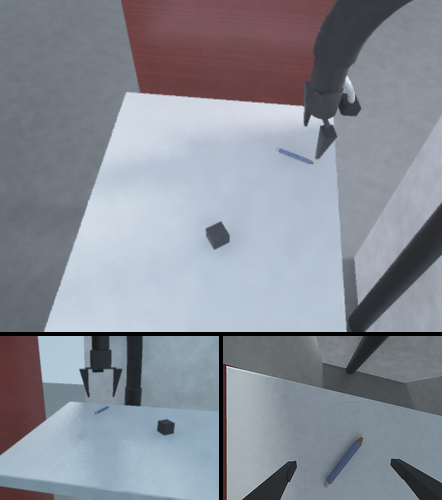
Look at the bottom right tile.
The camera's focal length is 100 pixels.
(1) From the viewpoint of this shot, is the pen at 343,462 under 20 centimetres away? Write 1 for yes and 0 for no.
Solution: 1
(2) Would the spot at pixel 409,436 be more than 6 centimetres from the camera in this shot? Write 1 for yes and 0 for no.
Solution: 1
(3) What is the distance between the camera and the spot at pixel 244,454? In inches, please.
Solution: The z-distance from the camera to the spot at pixel 244,454 is 5.5 inches.
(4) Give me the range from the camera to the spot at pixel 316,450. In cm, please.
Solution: Seen from the camera, the spot at pixel 316,450 lies at a depth of 14.1 centimetres.
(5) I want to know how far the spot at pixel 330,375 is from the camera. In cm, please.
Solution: In camera coordinates, the spot at pixel 330,375 has a depth of 91.3 centimetres.
